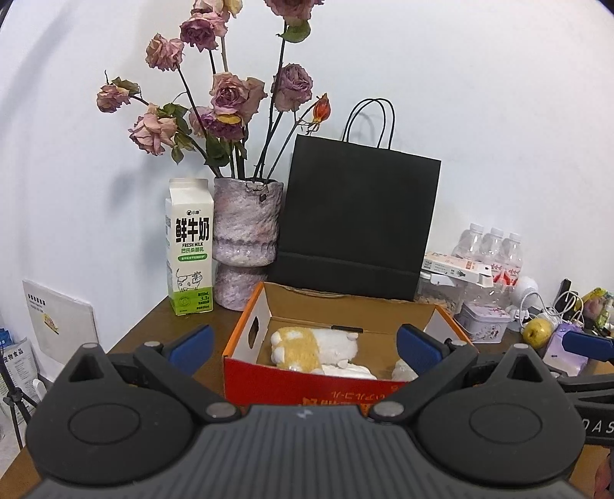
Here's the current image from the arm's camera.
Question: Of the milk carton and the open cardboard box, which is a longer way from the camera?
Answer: the milk carton

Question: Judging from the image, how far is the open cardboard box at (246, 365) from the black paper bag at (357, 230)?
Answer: 289 millimeters

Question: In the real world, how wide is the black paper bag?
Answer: 248 millimeters

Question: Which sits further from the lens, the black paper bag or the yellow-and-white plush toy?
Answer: the black paper bag

